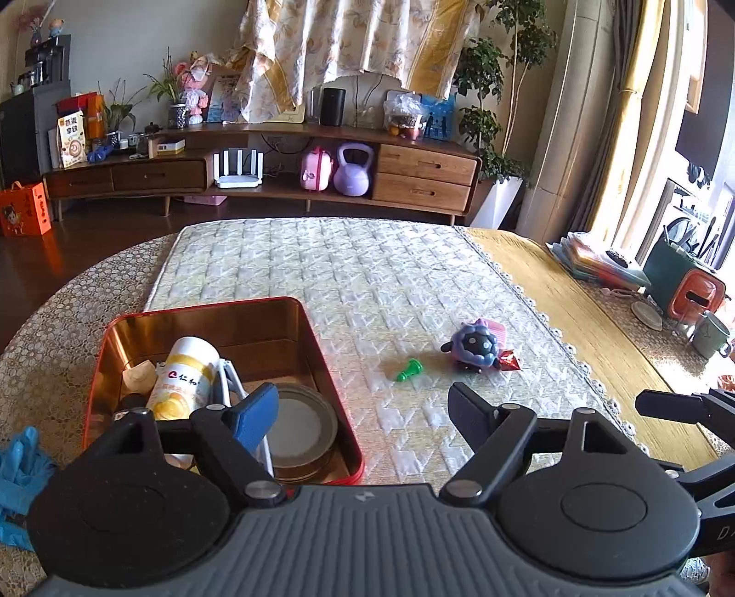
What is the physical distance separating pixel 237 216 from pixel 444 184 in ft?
3.52

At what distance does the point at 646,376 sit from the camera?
37.2 cm

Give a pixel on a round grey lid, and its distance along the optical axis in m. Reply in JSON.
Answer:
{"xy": [301, 424], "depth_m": 0.236}

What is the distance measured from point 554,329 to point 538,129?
1703mm

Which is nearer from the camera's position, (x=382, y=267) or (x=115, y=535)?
(x=115, y=535)

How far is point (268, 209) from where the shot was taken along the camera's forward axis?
1.74 m

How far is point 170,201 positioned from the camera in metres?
1.72

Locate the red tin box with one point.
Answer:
(312, 361)

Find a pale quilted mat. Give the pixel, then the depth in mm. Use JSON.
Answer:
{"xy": [368, 276], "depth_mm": 471}

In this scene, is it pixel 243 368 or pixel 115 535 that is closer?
pixel 115 535

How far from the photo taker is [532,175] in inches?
66.41

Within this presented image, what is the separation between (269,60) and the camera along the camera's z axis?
1.32m

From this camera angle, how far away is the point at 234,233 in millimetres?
494

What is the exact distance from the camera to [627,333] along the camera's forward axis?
462 millimetres

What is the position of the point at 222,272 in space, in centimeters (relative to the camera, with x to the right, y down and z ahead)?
(-18.8, -4.5, 43.0)

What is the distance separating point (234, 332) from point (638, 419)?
0.47 m

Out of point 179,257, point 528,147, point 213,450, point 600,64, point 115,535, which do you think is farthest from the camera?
point 528,147

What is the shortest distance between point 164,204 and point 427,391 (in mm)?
1779

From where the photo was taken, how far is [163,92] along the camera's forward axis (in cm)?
135.0

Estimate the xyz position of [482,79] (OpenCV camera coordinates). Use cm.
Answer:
(59.5, -113.9, 138.0)
